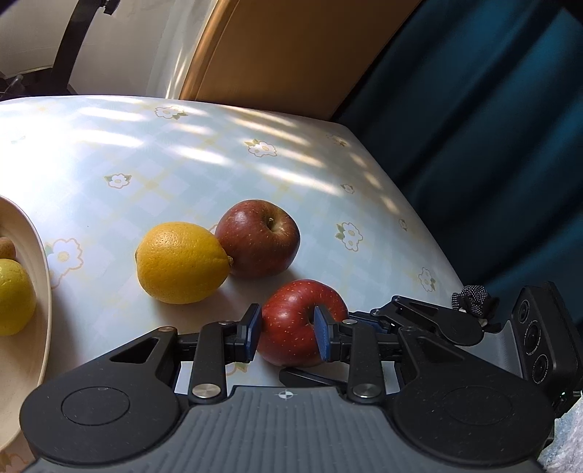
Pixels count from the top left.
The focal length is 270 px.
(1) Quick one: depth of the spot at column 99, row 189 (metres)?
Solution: 0.198
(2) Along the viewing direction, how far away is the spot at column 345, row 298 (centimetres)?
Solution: 26.8
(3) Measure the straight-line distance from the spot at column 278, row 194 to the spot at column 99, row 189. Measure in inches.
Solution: 7.6
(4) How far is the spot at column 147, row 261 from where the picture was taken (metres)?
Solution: 0.150
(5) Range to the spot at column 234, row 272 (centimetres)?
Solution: 20.3
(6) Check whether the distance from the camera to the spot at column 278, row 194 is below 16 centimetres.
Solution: Nope
